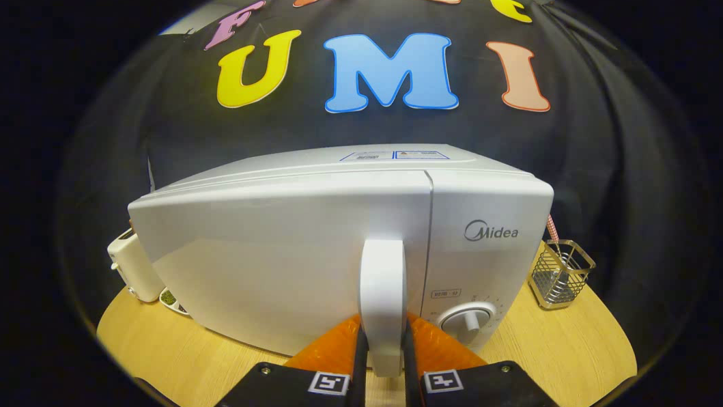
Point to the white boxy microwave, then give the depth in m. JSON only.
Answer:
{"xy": [284, 247], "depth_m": 0.120}

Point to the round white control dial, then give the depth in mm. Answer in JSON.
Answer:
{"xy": [469, 320], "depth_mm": 114}

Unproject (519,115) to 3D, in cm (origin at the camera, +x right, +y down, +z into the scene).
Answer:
(40.9, -29.1, 44.9)

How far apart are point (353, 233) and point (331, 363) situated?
7.5 centimetres

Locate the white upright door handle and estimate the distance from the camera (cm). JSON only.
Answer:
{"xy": [382, 301], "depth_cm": 9.2}

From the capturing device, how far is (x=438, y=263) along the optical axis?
109 millimetres

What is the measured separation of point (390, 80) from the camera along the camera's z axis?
0.498m

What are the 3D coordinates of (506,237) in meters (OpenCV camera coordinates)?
(0.075, 0.019, 0.098)

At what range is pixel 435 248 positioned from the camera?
0.348 ft

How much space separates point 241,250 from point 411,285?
109 millimetres

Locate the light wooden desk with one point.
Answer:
(558, 362)

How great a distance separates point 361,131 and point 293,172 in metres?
0.463

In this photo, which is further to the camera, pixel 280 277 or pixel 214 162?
pixel 214 162

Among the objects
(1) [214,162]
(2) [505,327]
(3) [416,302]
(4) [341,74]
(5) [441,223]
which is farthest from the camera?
(1) [214,162]

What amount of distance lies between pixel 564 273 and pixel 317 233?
359mm

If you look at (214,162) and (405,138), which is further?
(214,162)

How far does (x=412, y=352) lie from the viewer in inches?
3.23

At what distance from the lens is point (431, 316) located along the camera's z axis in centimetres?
12.6

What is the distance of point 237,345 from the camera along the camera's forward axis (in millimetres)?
213

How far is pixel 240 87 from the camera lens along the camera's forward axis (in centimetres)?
55.9

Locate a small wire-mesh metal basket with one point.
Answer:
(561, 274)

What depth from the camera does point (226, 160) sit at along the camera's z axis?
638 millimetres
